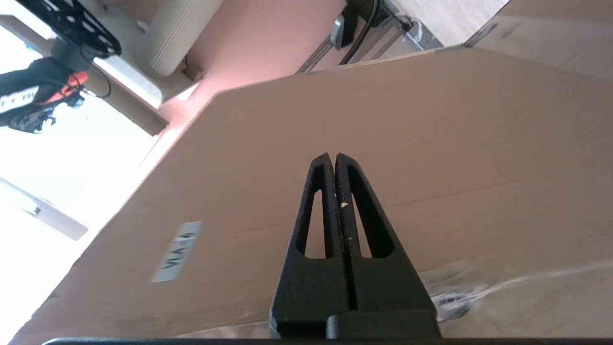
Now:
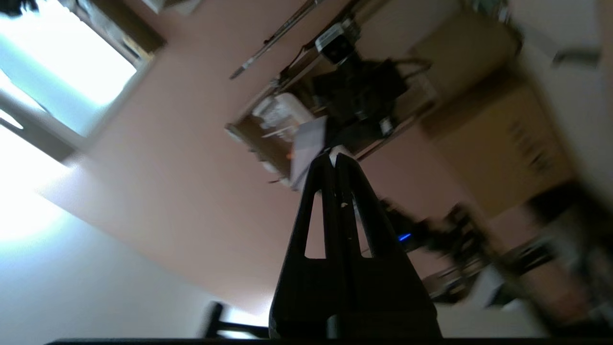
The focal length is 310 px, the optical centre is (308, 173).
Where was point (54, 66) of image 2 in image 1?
[69, 152]
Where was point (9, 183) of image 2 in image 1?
[25, 263]
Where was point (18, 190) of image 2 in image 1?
[33, 269]
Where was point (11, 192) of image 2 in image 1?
[26, 271]
